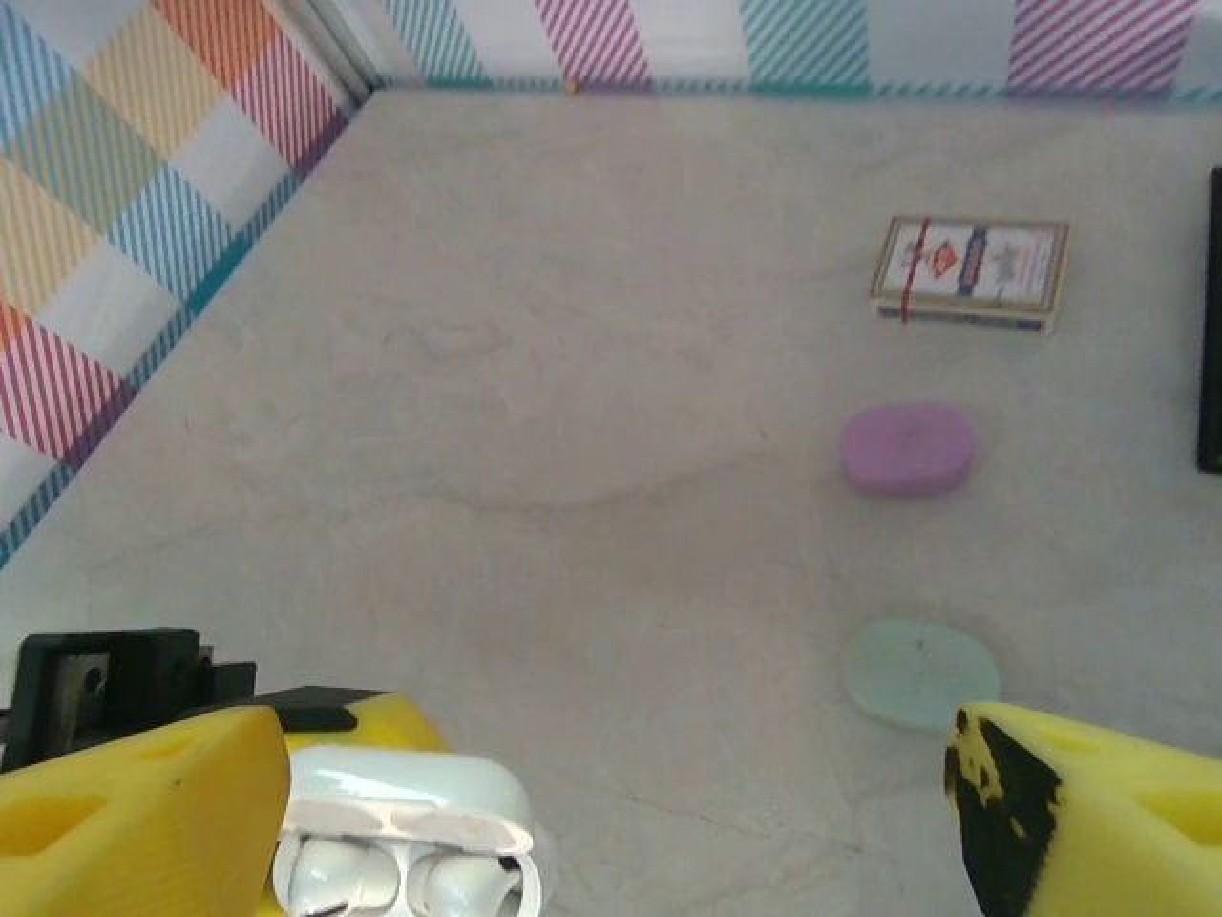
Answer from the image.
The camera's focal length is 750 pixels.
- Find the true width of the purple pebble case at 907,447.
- 5.9cm
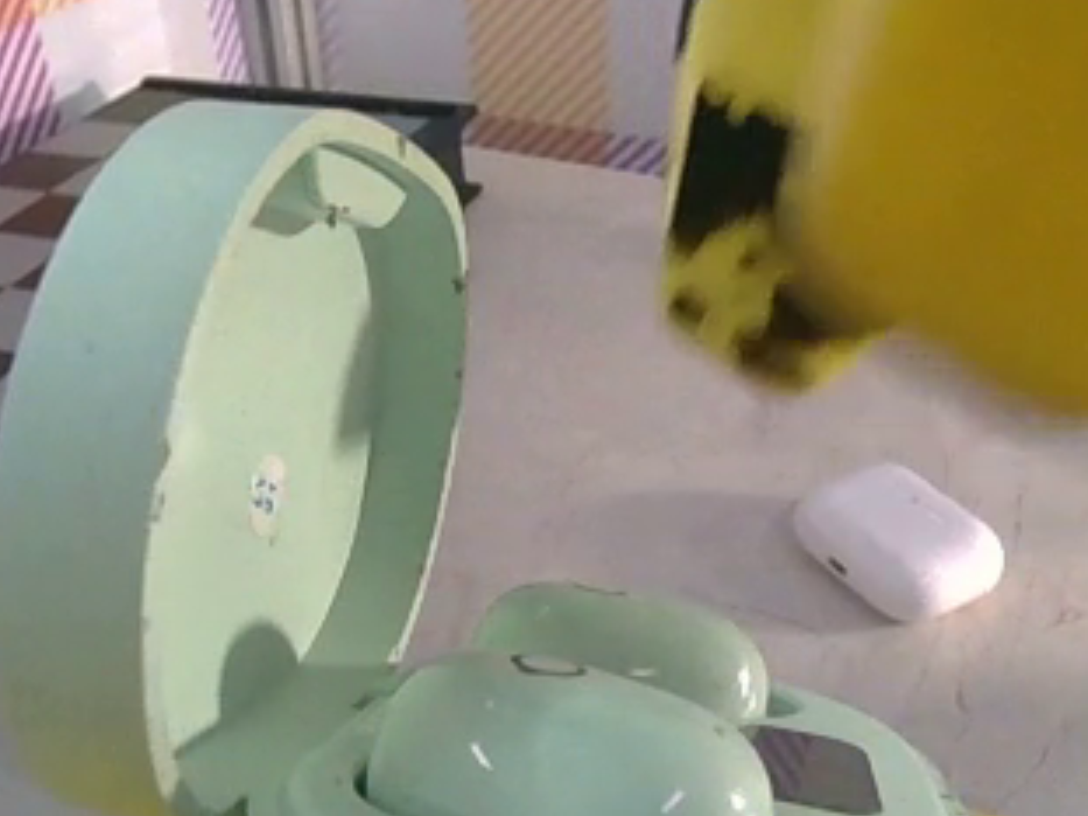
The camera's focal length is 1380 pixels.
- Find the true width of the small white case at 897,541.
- 5.5cm
